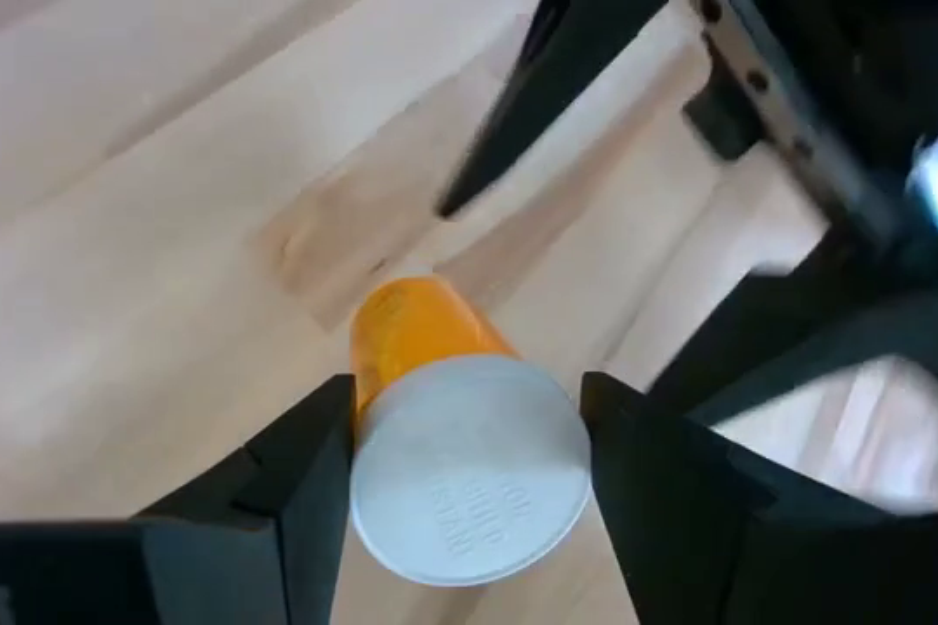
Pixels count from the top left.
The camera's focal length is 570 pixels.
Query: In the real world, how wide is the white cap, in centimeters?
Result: Approx. 4.0 cm
